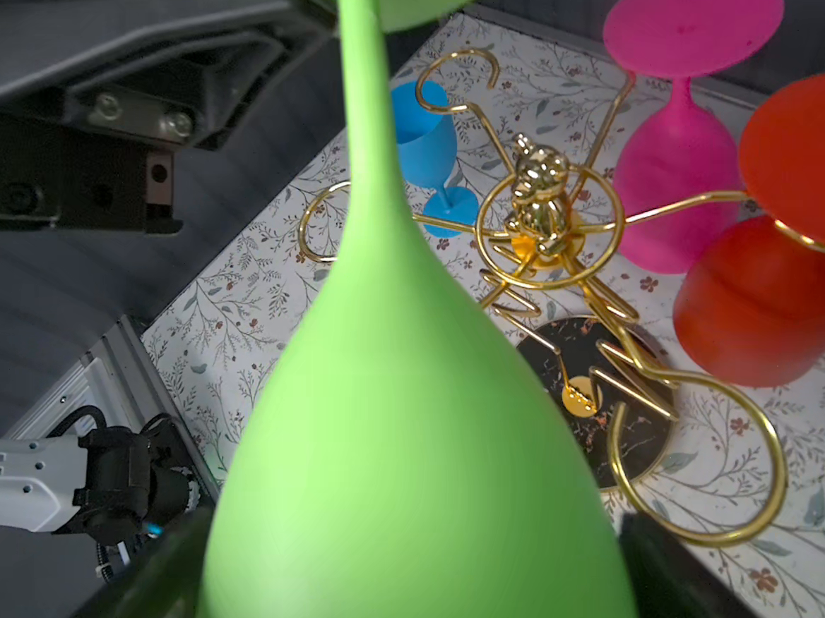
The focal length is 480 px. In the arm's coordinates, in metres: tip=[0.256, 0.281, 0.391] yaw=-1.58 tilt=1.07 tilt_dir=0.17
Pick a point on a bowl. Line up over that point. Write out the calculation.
Bowl: pixel (409, 442)
Spot straight below the gripper: (410, 538)
Offset right in the image ≈ 0.012 m
Offset up in the image ≈ 0.007 m
Image right, in the arm's axes = (cos(yaw), sin(yaw)) = (cos(-1.58), sin(-1.58)) = (-0.009, -1.000)
Image up, in the arm's axes = (-sin(yaw), cos(yaw)) = (1.000, -0.009)
Move = offset right × image right + offset up × image up = 0.012 × (-0.009, -1.000) + 0.007 × (1.000, -0.009) = (0.007, -0.012) m
Target = tip + move = (0.256, 0.281) + (0.007, -0.012) = (0.263, 0.269) m
Length of the move = √(0.007² + (-0.012)²) = 0.014 m
Lined up to begin with (within 0.02 m)? 0.014 < 0.02, so yes
